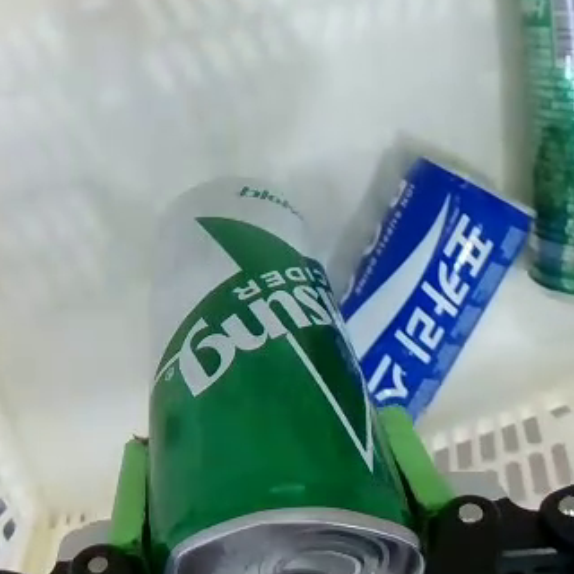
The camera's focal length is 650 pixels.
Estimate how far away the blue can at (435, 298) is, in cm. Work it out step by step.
Real span: about 4.8 cm
Endpoints: (363, 260), (477, 320)
Span in pixels = sqrt((477 - 363)^2 + (320 - 260)^2) = 129 px
Distance = focal length * real span / span in pixels = 650 * 4.8 / 129 = 24.2 cm
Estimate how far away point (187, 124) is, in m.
0.243
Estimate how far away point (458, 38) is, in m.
0.238
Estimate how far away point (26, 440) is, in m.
0.287
